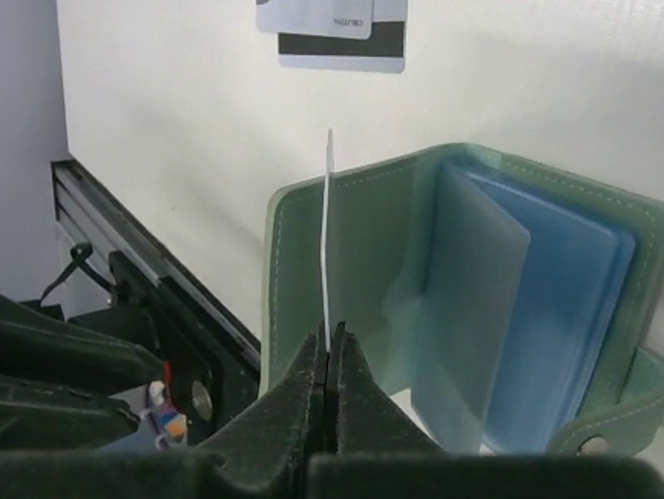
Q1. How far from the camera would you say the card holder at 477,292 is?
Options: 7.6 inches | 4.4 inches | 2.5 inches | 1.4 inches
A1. 7.6 inches

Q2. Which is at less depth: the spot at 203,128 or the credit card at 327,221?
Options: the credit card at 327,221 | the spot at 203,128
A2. the credit card at 327,221

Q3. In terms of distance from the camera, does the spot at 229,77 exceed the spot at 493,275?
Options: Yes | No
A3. Yes

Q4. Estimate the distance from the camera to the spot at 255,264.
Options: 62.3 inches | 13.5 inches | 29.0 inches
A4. 13.5 inches

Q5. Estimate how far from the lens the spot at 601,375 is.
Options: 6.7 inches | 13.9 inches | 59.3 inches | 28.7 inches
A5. 6.7 inches

